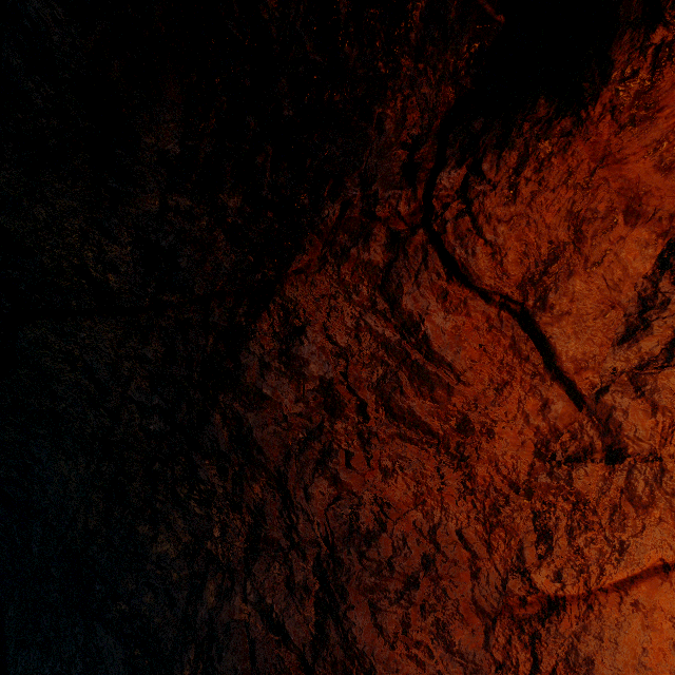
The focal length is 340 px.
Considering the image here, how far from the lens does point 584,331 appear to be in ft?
4.81

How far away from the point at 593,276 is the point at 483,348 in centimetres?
57

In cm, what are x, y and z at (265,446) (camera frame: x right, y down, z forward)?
(-36, 55, 169)

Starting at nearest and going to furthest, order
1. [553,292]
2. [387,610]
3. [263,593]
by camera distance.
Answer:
[553,292]
[387,610]
[263,593]

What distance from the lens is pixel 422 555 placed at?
59.8 inches

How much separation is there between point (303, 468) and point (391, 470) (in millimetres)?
427

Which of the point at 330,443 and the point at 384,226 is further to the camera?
the point at 330,443

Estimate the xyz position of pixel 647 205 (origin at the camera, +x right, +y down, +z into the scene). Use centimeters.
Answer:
(125, -53, 136)

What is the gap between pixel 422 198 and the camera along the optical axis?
144 centimetres

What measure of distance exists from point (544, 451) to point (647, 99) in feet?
4.35

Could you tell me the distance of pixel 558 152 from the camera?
4.10ft

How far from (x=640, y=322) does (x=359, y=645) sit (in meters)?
1.91

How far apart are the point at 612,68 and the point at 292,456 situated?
191 centimetres

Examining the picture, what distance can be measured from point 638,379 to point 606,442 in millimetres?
300

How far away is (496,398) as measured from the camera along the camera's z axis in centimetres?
146

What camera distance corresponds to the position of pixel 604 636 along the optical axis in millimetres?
1352

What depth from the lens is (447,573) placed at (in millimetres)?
1490

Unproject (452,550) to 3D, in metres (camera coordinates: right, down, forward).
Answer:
(0.51, 0.94, 1.50)

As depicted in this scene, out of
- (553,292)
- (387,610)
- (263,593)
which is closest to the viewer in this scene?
(553,292)

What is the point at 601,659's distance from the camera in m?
1.35

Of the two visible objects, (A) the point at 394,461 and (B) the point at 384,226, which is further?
(A) the point at 394,461

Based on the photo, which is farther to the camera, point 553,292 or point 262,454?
point 262,454

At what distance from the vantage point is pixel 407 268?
1469 mm
